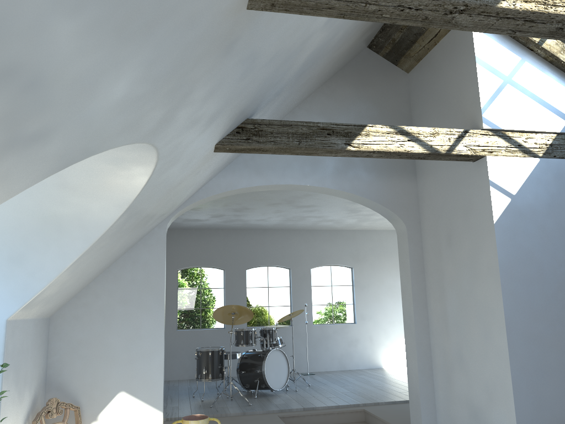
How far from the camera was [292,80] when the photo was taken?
13.2 feet

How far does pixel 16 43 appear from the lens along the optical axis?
1.18 m

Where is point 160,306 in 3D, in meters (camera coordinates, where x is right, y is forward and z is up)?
(-1.17, 4.69, -0.91)

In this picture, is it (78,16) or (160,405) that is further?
(160,405)

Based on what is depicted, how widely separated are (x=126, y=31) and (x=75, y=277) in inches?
113

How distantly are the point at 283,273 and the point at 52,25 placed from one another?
9309 mm

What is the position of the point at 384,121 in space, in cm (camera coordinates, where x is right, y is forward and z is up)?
(116, 557, 103)

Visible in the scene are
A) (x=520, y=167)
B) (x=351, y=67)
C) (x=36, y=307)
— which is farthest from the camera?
(x=351, y=67)

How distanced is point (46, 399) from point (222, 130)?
2.90m

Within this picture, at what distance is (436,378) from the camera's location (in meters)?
5.06

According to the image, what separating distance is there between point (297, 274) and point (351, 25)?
6.89m

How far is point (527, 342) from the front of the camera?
401cm

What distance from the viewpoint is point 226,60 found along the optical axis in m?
2.41

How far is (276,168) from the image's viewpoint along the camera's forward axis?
519 centimetres

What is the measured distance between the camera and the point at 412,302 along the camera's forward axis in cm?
523

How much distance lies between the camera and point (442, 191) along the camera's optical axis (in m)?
4.97

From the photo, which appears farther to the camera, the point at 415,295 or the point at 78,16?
the point at 415,295

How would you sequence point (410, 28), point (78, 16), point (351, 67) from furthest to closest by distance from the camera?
point (351, 67)
point (410, 28)
point (78, 16)

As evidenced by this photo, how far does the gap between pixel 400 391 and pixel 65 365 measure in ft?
16.8

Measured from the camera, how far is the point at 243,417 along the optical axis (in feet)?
20.5

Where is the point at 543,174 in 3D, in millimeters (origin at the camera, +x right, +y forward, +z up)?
(2326, 4356, 336)

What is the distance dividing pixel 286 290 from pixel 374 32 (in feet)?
20.5
